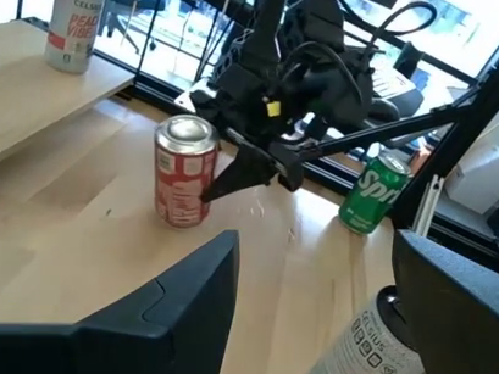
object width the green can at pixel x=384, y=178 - 0.061 m.
